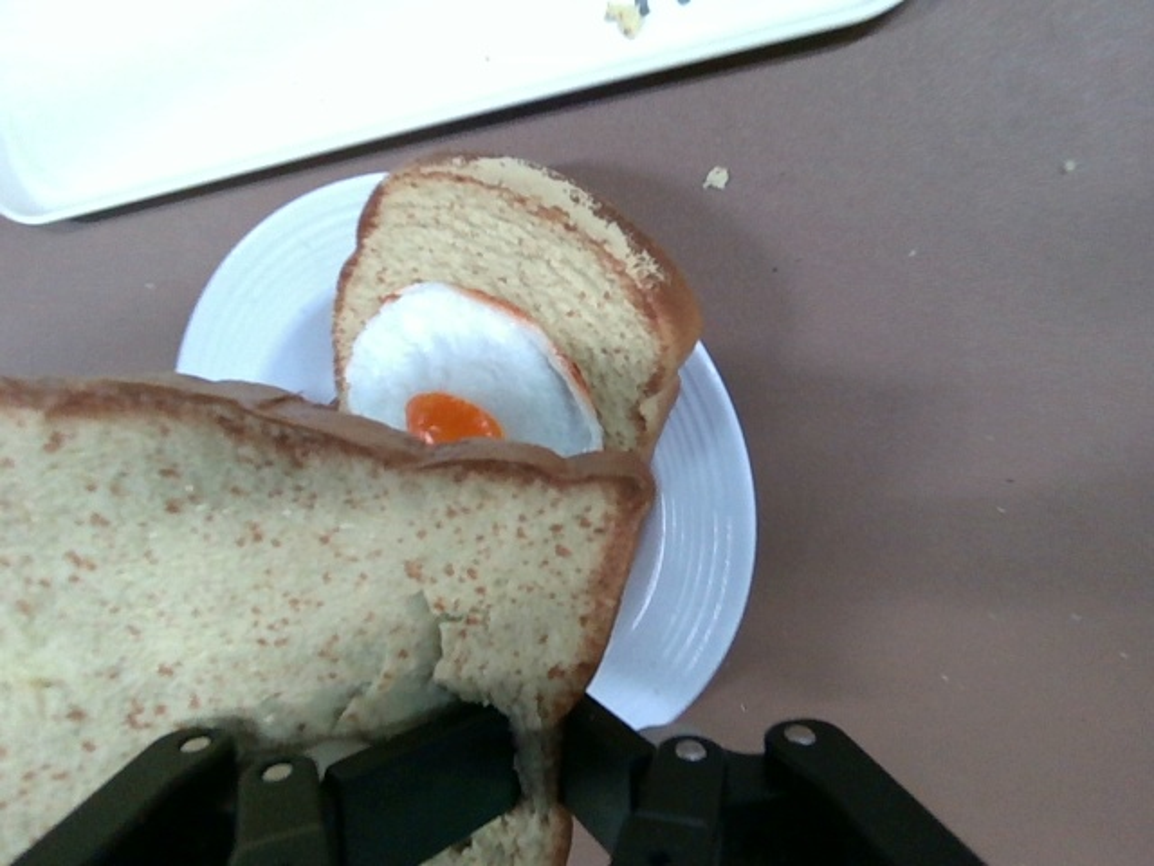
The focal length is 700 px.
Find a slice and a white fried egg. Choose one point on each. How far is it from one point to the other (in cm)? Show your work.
Slice: pixel (498, 226), depth ≈ 17.9 cm
White fried egg: pixel (451, 365), depth ≈ 19.2 cm
Gap in the image plane ≈ 3.7 cm
Depth gap = 19.2 - 17.9 = 1.3 cm
Straight-line distance = sqrt(gap in the image plane^2 + depth gap^2) = sqrt(3.7^2 + 1.3^2) = 3.9 cm
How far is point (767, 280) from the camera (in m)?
0.220
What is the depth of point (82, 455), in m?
0.117
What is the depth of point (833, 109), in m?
0.203
